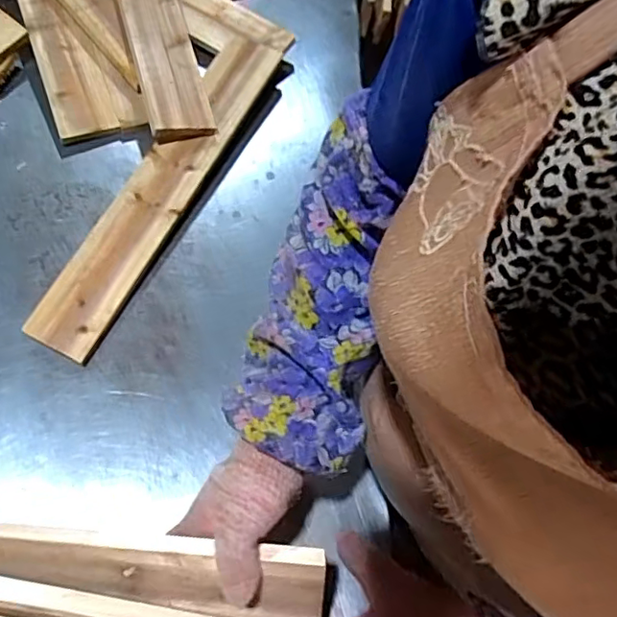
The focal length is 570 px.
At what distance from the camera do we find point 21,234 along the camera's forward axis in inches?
24.53

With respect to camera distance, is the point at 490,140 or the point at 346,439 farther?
the point at 346,439

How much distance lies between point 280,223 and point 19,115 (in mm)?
381

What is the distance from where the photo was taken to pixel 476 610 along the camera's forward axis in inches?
14.76

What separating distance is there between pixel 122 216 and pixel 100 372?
0.187 meters

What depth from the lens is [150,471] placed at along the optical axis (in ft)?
1.785

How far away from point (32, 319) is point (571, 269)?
1.710 ft

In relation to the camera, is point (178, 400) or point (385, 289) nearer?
point (385, 289)

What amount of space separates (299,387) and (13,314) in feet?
1.177

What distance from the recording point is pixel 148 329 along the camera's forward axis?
1.962 feet

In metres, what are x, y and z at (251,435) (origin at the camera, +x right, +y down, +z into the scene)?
(-0.045, 0.092, 0.416)

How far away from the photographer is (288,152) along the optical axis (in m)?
0.751

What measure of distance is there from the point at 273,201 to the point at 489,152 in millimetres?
503

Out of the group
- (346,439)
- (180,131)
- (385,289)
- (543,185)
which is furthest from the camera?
(180,131)

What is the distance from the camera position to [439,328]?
0.757 feet

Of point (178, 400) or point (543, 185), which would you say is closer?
point (543, 185)

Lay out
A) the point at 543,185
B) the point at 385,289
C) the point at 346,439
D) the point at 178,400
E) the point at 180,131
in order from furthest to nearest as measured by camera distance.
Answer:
the point at 180,131 > the point at 178,400 > the point at 346,439 > the point at 385,289 > the point at 543,185

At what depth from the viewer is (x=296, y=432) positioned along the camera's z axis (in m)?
0.426

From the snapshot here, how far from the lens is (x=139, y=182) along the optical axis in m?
0.649

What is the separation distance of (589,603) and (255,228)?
0.524 meters

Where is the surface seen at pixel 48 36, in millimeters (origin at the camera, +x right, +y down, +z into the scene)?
(-353, -369, 711)

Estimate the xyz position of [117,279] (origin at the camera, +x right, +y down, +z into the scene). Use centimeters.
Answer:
(-21.6, -3.2, 60.5)

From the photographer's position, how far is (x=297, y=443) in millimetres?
421
